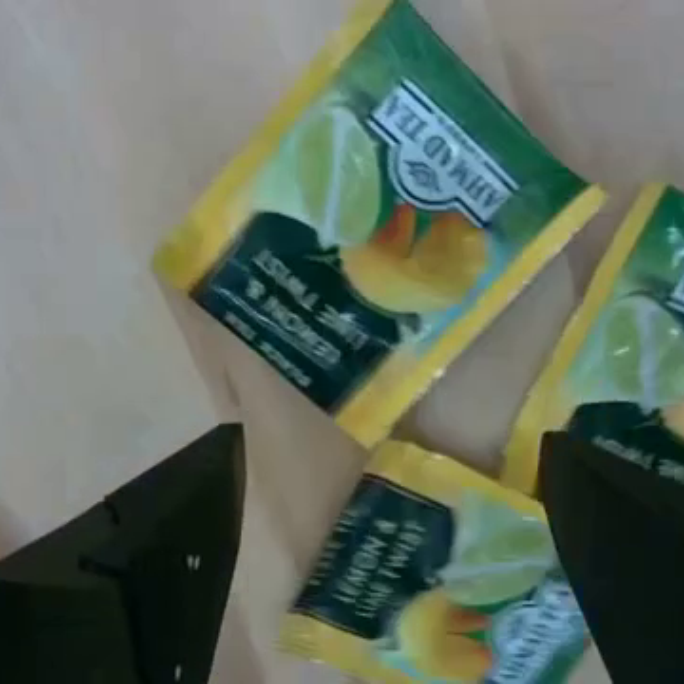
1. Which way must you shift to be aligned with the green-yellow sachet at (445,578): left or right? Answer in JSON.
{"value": "right"}
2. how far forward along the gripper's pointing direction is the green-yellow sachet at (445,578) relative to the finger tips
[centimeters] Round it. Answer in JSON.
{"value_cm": 3}
